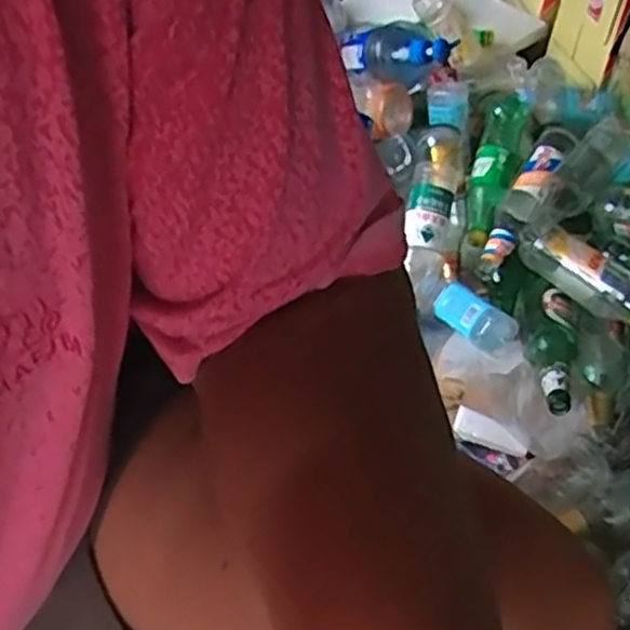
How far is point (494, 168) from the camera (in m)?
1.104
